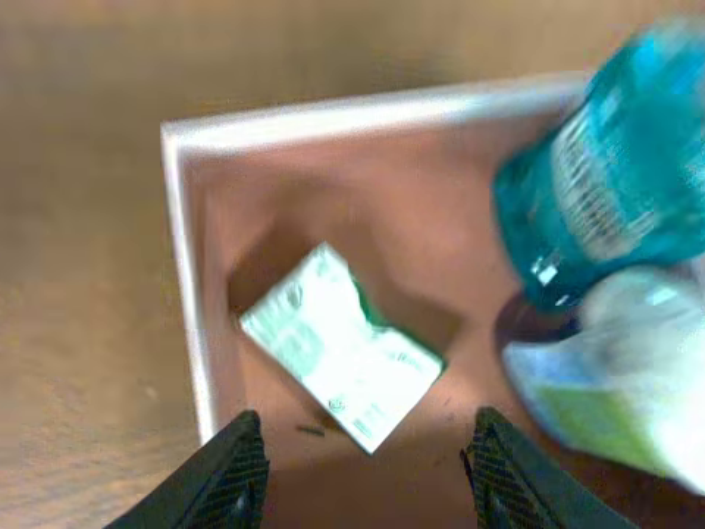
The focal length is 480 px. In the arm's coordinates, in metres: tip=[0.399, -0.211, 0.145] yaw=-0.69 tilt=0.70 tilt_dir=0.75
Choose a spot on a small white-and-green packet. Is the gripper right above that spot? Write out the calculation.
Small white-and-green packet: pixel (340, 346)
Spot straight below the gripper: (339, 404)
Error right in the picture: about -0.001 m
Error up in the picture: about 0.026 m
Picture right, in the arm's axes = (cos(yaw), sin(yaw)) = (cos(-0.69), sin(-0.69)) = (0.771, -0.637)
Picture up, in the arm's axes = (-sin(yaw), cos(yaw)) = (0.637, 0.771)
Move = error right * picture right + error up * picture up = -0.001 * (0.771, -0.637) + 0.026 * (0.637, 0.771) = (0.016, 0.021) m
New position = tip + move = (0.399, -0.211) + (0.016, 0.021) = (0.415, -0.190) m
Length of the move = sqrt(0.016^2 + 0.021^2) = 0.026 m
Lined up (within 0.02 m)? 0.026 >= 0.02, so no
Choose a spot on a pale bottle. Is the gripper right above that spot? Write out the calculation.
Pale bottle: pixel (651, 384)
Spot straight below the gripper: (339, 404)
Error right in the picture: about 0.095 m
Error up in the picture: about 0.009 m
Picture right, in the arm's axes = (cos(yaw), sin(yaw)) = (cos(-0.69), sin(-0.69)) = (0.771, -0.637)
Picture up, in the arm's axes = (-sin(yaw), cos(yaw)) = (0.637, 0.771)
Move = error right * picture right + error up * picture up = 0.095 * (0.771, -0.637) + 0.009 * (0.637, 0.771) = (0.079, -0.054) m
New position = tip + move = (0.399, -0.211) + (0.079, -0.054) = (0.478, -0.265) m
Length of the move = sqrt(0.079^2 + (-0.054)^2) = 0.096 m
Lined up (within 0.02 m)? 0.096 >= 0.02, so no
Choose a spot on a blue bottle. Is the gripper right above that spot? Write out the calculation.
Blue bottle: pixel (636, 175)
Spot straight below the gripper: (339, 404)
Error right in the picture: about 0.095 m
Error up in the picture: about 0.078 m
Picture right, in the arm's axes = (cos(yaw), sin(yaw)) = (cos(-0.69), sin(-0.69)) = (0.771, -0.637)
Picture up, in the arm's axes = (-sin(yaw), cos(yaw)) = (0.637, 0.771)
Move = error right * picture right + error up * picture up = 0.095 * (0.771, -0.637) + 0.078 * (0.637, 0.771) = (0.123, 0.000) m
New position = tip + move = (0.399, -0.211) + (0.123, 0.000) = (0.522, -0.211) m
Length of the move = sqrt(0.123^2 + 0.000^2) = 0.123 m
Lined up (within 0.02 m)? 0.123 >= 0.02, so no
